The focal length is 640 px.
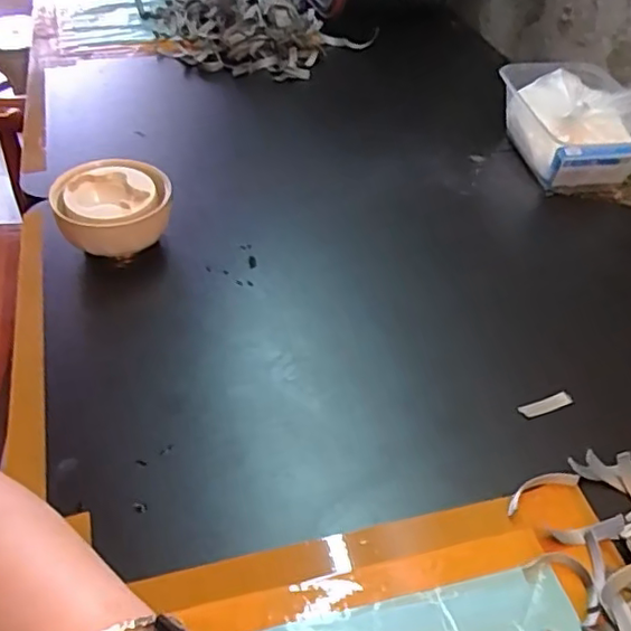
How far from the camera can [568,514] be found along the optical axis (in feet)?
1.218

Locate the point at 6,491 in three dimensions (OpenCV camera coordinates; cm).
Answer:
(-14.8, 8.4, 30.2)

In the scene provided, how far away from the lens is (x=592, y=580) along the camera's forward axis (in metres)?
0.337

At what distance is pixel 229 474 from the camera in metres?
0.383

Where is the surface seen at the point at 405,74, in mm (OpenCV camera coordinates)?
(117, -312, 843)

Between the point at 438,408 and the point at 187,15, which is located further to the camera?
the point at 187,15

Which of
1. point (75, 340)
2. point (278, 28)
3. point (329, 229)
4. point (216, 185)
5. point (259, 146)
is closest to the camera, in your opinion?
point (75, 340)

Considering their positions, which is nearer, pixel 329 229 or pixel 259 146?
pixel 329 229

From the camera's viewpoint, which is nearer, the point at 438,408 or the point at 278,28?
the point at 438,408

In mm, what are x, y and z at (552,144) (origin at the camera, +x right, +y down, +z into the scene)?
(225, -162, 619)

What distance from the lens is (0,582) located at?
0.836 ft

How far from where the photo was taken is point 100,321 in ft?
1.580

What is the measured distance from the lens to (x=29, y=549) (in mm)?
267

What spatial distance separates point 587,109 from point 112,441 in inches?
20.92

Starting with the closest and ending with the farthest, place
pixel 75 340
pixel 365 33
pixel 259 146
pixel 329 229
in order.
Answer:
pixel 75 340 → pixel 329 229 → pixel 259 146 → pixel 365 33

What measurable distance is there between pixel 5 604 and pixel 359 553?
179 millimetres

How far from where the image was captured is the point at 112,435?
0.396 meters

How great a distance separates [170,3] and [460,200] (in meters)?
0.595

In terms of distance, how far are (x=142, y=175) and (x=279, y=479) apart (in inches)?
11.15

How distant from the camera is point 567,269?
1.815ft

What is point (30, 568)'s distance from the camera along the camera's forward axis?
10.12 inches

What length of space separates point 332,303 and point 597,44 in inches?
17.83

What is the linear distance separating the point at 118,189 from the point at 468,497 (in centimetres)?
36.3
